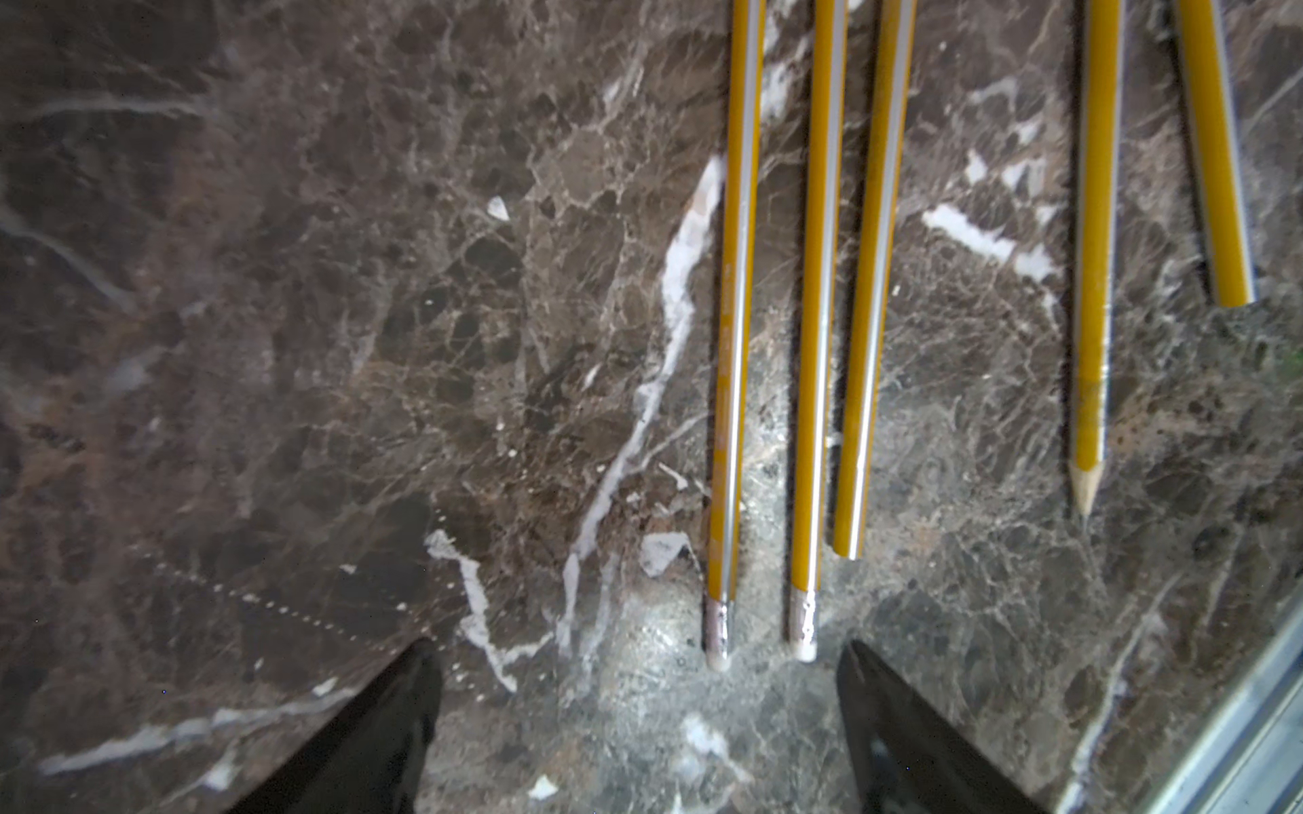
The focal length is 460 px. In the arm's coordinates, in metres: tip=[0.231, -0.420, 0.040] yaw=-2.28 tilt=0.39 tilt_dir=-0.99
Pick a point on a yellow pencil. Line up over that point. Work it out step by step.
Yellow pencil: pixel (866, 414)
Where the gripper would land: (625, 595)
Offset right in the picture ≈ 0.062 m
Offset up in the picture ≈ 0.046 m
Picture right, in the arm's axes = (cos(yaw), sin(yaw)) = (cos(-2.28), sin(-2.28)) = (-0.651, -0.759)
Picture up, in the arm's axes = (-sin(yaw), cos(yaw)) = (0.759, -0.651)
Move = offset right × picture right + offset up × picture up = 0.062 × (-0.651, -0.759) + 0.046 × (0.759, -0.651) = (-0.005, -0.077) m
Goal = tip + move = (0.231, -0.420) + (-0.005, -0.077) = (0.226, -0.497) m
Length of the move = √((-0.005)² + (-0.077)²) = 0.077 m
Lined up already (within 0.02 m)? 0.077 ≥ 0.02, so no
